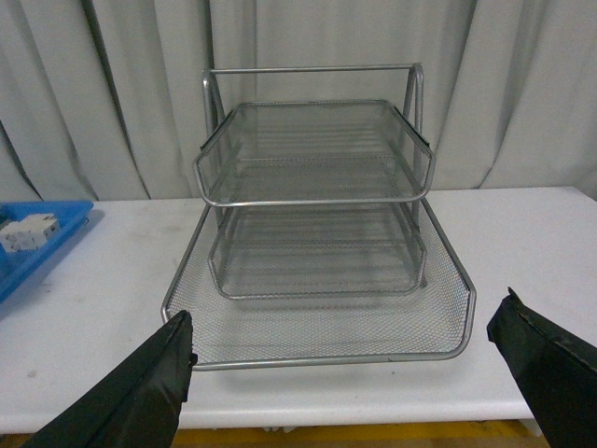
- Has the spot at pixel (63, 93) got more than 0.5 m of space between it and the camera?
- yes
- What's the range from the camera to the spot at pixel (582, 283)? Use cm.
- I'd say 50.9 cm.
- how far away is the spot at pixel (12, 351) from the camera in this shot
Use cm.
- It's about 43.5 cm away.
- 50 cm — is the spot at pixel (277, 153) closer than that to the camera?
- no
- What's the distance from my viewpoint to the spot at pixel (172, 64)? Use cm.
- Estimated at 60.2 cm.
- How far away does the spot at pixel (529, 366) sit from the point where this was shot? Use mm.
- Close to 87 mm.
